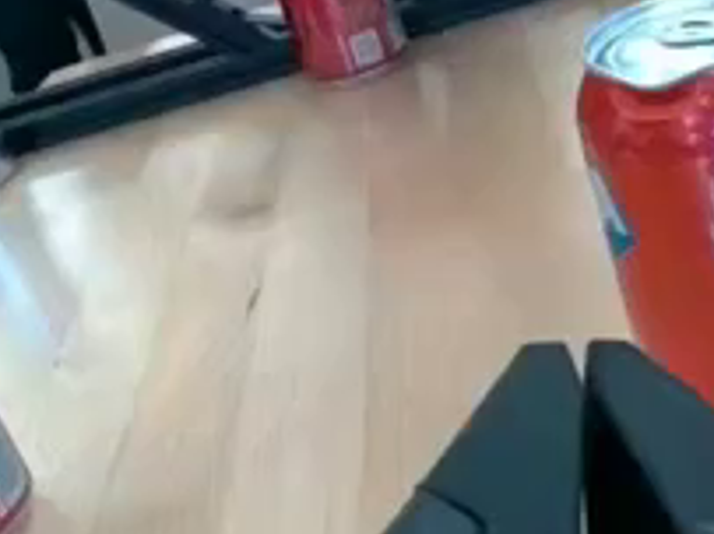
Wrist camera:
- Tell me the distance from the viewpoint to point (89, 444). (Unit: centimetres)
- 43.8 centimetres
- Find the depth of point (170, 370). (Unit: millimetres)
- 465 millimetres
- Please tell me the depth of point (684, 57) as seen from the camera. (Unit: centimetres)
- 25.4 centimetres
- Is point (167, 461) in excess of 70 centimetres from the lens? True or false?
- false
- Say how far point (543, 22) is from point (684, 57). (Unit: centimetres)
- 43.9 centimetres
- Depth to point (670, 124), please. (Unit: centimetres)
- 25.1 centimetres
